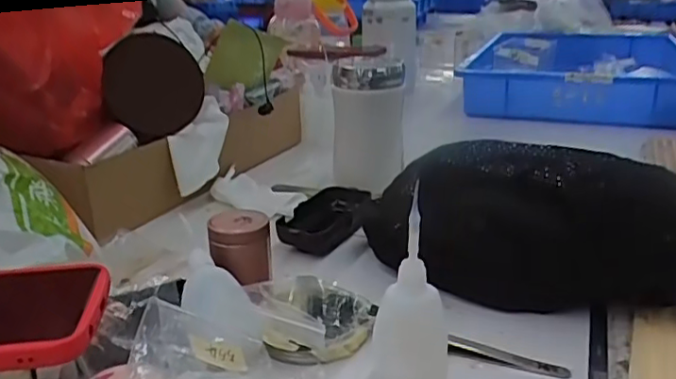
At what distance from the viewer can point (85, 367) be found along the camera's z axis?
0.372 m

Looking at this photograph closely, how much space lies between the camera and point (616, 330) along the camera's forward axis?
425mm

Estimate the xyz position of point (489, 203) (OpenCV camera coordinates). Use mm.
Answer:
(114, 10, 466)

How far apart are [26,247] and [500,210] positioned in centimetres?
32.5

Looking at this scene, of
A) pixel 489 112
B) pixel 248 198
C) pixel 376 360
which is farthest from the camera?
pixel 489 112

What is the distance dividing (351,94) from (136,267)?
264mm

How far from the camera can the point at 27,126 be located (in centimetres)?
53.3

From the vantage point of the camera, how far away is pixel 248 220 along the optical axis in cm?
44.9

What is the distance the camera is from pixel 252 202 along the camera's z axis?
64.8cm

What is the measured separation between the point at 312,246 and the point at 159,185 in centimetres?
17.8

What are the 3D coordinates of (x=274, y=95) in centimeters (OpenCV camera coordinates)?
(-8.1, -11.9, 78.5)

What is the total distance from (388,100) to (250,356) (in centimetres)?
34.6

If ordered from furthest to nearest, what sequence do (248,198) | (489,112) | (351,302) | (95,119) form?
(489,112)
(248,198)
(95,119)
(351,302)

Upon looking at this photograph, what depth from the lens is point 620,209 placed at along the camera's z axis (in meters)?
0.423

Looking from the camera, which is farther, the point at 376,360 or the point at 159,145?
the point at 159,145

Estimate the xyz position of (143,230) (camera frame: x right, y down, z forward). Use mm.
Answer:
(-182, 38, 577)

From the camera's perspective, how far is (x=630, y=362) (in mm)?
384

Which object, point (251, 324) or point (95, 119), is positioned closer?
point (251, 324)

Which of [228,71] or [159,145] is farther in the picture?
[228,71]

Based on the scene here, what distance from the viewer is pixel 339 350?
394 millimetres

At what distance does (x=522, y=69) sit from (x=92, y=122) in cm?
70.5

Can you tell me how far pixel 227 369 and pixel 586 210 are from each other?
0.261 m

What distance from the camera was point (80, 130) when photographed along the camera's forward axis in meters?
0.563
